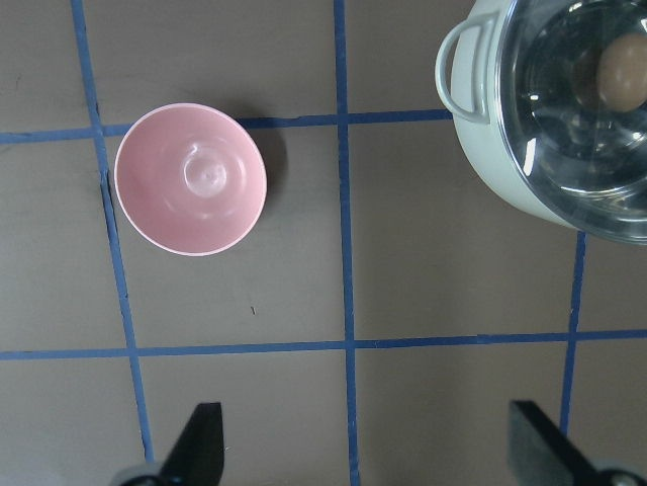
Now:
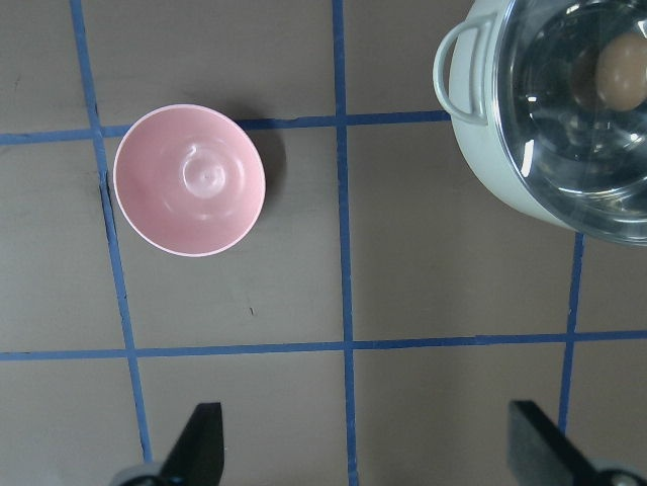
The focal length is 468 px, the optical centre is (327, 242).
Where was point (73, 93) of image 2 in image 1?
[74, 92]
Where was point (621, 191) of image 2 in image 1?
[623, 190]
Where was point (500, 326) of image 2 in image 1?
[502, 325]
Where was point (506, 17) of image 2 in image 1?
[509, 16]
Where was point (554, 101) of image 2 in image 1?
[556, 100]
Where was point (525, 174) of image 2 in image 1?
[527, 173]
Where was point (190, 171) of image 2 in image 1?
[191, 170]
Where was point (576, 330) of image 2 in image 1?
[578, 329]
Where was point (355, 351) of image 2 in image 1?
[356, 350]
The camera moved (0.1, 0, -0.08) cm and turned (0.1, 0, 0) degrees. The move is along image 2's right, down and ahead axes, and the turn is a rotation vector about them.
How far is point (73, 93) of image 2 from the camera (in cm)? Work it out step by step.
Match in image 1: (74, 92)
Lens distortion: small
With the camera's turn undone = (74, 92) rotated by (-0.1, 0, 0) degrees = (74, 93)
Disparity in x = 74 - 73 = 1 px, too small to triangulate
Estimated depth ≈ 44.8 cm
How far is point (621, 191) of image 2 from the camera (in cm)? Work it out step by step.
Match in image 1: (623, 190)
Lens distortion: small
With the camera's turn undone = (623, 190) rotated by (-0.1, 0, 0) degrees = (623, 191)
Disparity in x = 623 - 621 = 2 px, too small to triangulate
Estimated depth ≈ 38.2 cm
